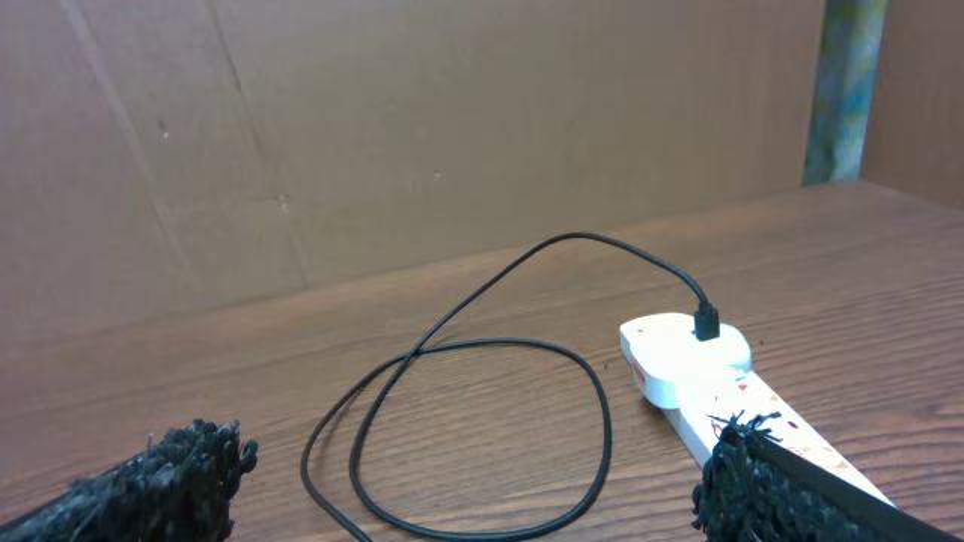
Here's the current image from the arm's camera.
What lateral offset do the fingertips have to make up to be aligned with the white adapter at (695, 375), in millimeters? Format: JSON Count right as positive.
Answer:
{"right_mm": 130}
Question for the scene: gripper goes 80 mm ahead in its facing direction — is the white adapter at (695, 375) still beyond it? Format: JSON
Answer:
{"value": true}
